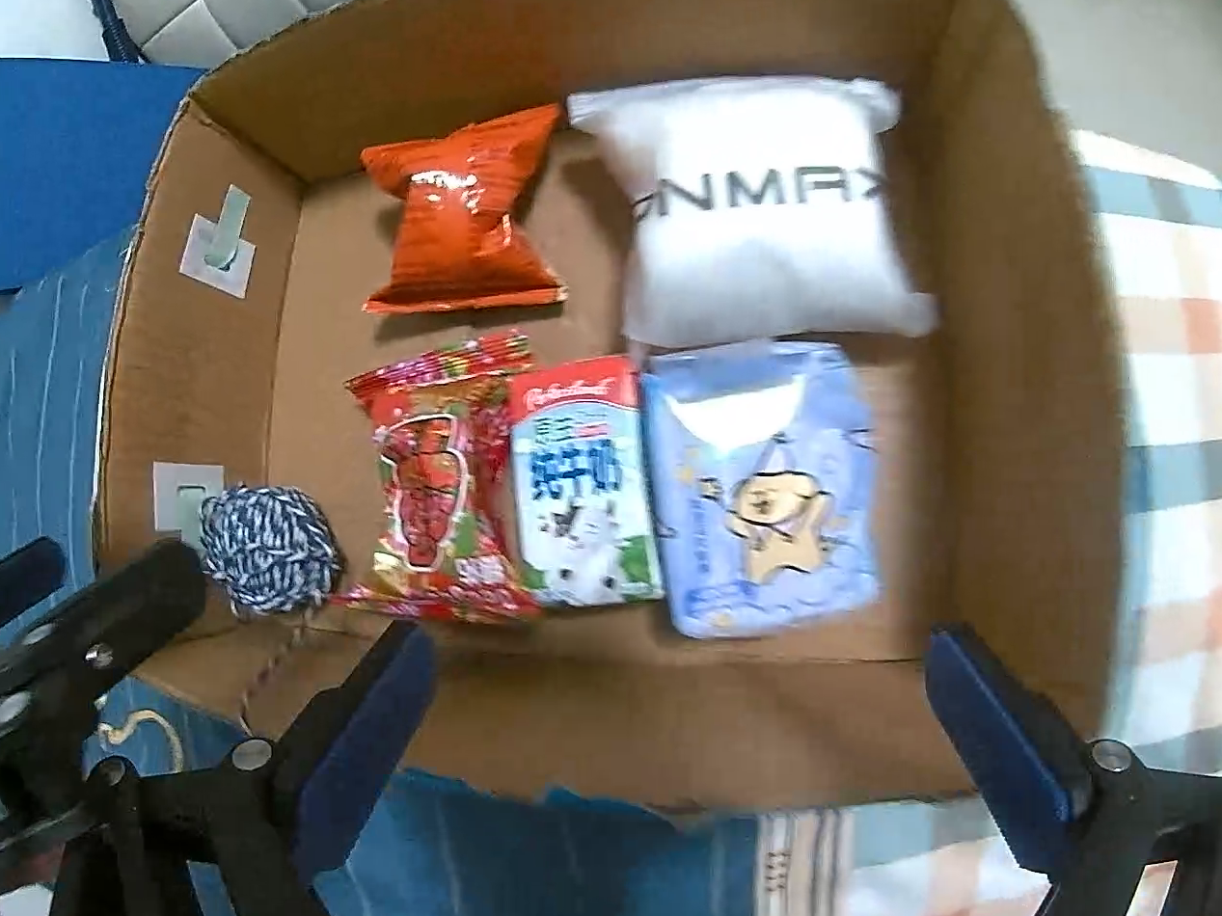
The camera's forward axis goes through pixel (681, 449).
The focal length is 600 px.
Estimate the camera-relative 3D coordinates of the blue-and-white yarn ball. Units: inches. Axes: x forward, y left, z up.
(7.8, 6.5, -1.5)
